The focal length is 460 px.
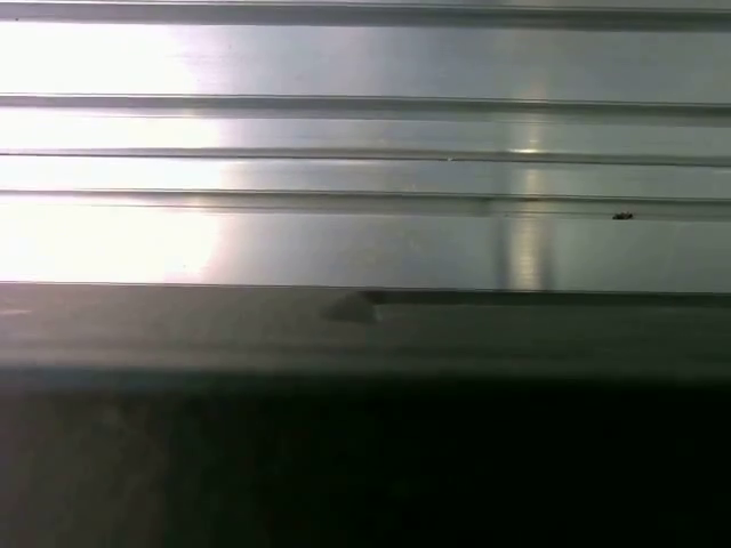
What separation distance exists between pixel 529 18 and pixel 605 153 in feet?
0.216

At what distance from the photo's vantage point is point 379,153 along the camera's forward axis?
0.196 m

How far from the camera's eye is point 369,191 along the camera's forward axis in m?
0.200

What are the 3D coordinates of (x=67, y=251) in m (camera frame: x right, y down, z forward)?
(-0.134, -0.012, 0.204)

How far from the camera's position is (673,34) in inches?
7.49

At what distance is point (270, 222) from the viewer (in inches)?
8.05

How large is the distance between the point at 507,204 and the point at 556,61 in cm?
6.3

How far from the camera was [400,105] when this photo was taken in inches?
7.58

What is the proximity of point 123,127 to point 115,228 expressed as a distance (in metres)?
0.045

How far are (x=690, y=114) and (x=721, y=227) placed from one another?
0.173 ft

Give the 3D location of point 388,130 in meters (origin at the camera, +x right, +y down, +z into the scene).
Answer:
(0.011, -0.064, 0.194)

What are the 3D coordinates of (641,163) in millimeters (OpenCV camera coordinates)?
(121, -50, 196)

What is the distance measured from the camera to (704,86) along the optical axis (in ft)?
0.628

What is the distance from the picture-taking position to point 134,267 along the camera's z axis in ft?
0.680

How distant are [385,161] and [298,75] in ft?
0.168

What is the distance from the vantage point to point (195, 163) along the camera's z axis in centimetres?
19.6

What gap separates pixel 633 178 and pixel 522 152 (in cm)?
5.1

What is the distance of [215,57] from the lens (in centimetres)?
19.1
